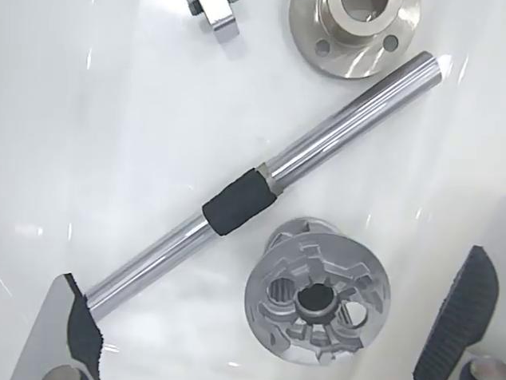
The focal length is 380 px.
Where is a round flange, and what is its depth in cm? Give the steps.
Location: (354, 2)
Opposite edges: (290, 5), (419, 5)
Apparent size = 419 - 290 = 129 px
Real size ≈ 5.9 cm
Distance = focal length × real size / apparent size = 380 × 5.9 / 129 = 17.4 cm
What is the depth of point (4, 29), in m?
0.170
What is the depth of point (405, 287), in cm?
21.6
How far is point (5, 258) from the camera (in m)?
0.203
